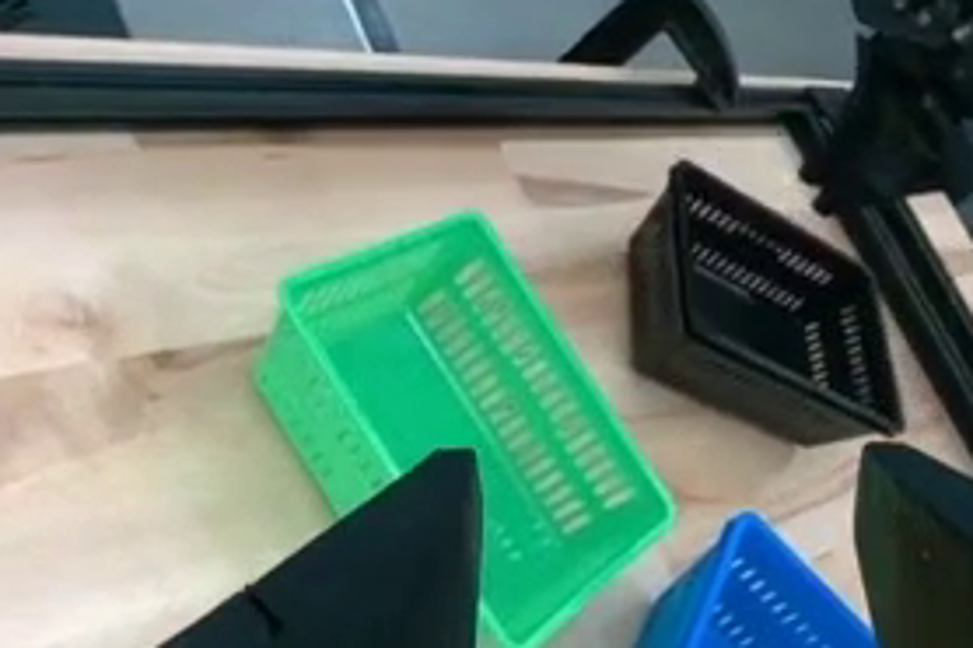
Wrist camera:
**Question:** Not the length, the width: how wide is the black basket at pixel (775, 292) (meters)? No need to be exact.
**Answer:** ~0.17 meters.

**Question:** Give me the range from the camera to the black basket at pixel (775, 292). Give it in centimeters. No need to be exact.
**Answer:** ~66 centimeters.

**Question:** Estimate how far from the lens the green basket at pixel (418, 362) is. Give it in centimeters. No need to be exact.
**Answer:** ~49 centimeters.

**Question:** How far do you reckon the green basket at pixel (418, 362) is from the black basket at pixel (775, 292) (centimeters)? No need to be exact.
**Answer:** ~26 centimeters.

